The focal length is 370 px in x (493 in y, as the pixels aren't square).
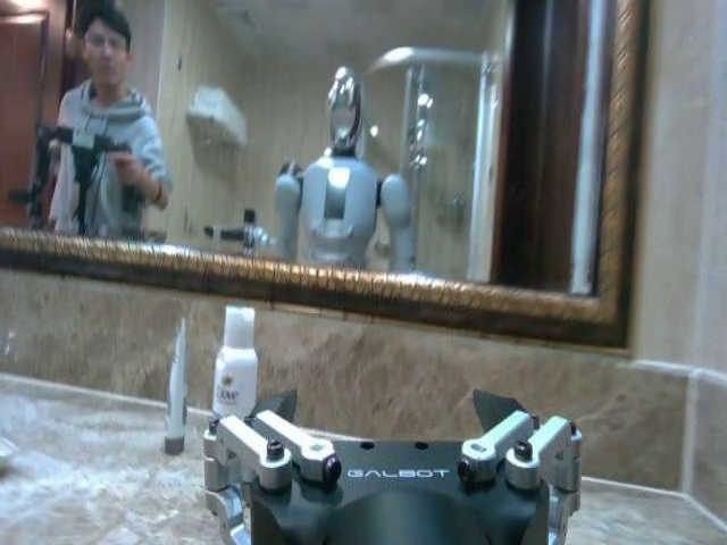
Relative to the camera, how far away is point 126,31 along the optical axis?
5.197 ft

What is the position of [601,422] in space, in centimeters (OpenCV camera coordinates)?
(30.6, 13.9, 47.4)

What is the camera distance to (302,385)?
526 millimetres

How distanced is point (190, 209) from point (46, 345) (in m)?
2.123

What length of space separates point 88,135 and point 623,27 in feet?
5.848

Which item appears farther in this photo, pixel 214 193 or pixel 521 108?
pixel 214 193

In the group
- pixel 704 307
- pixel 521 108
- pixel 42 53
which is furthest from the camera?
pixel 42 53

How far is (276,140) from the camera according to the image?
3.105 m

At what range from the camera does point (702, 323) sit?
469 mm

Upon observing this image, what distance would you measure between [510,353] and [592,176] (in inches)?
8.33

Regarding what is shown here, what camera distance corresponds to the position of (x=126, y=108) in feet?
5.459

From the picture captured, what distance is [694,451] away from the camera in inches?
17.99

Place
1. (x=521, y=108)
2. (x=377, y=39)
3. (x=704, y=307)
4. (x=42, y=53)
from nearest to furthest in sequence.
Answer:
(x=704, y=307) < (x=521, y=108) < (x=42, y=53) < (x=377, y=39)

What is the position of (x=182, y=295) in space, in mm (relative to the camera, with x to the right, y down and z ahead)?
(-274, 18, 553)

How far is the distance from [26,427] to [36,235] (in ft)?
0.818

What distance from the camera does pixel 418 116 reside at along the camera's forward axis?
93.08 inches

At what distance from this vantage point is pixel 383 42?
9.066 ft

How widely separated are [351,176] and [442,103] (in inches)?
49.74

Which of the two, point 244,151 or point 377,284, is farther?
point 244,151

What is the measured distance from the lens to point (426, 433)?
502 mm

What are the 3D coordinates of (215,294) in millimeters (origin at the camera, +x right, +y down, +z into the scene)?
(-222, 16, 547)

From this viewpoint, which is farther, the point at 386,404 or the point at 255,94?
the point at 255,94

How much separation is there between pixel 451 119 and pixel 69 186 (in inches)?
78.17
